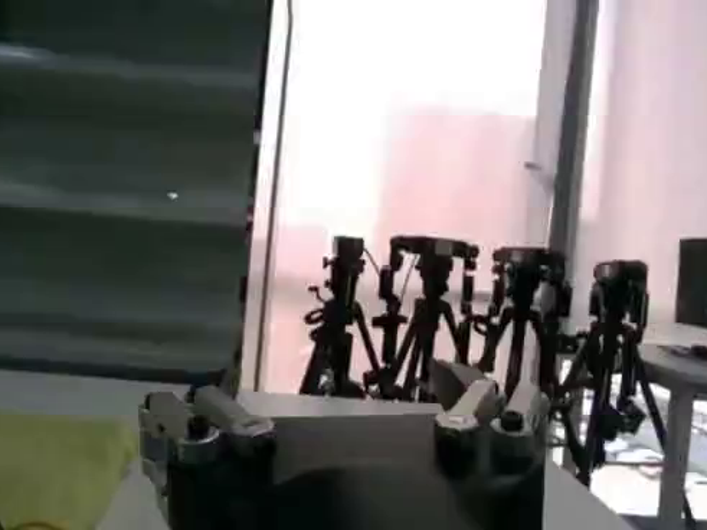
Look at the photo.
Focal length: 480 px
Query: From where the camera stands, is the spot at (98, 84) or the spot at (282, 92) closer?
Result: The spot at (98, 84)
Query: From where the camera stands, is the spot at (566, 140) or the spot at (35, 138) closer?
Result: The spot at (35, 138)
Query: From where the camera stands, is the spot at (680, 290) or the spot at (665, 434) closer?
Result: The spot at (665, 434)
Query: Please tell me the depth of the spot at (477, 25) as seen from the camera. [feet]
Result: About 6 feet
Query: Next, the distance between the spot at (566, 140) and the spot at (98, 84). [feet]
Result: About 5 feet
